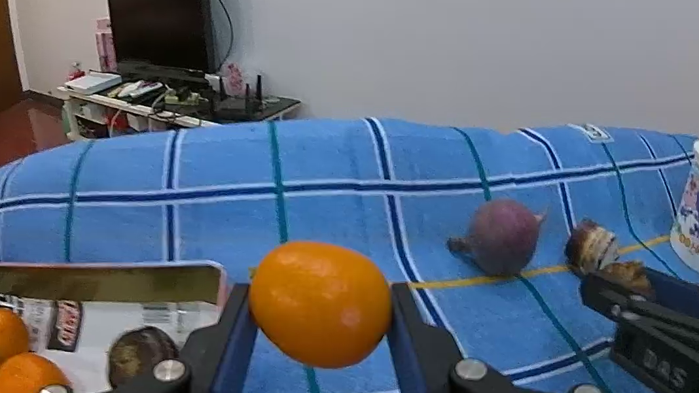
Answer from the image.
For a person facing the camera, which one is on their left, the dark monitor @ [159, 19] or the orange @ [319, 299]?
The orange.

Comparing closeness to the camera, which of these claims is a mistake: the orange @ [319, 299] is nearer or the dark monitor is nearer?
The dark monitor is nearer.

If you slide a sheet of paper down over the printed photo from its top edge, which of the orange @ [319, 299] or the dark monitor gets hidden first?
The dark monitor.

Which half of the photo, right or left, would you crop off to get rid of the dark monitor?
Left.

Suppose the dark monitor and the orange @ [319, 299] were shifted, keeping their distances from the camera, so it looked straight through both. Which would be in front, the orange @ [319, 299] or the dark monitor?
The orange.

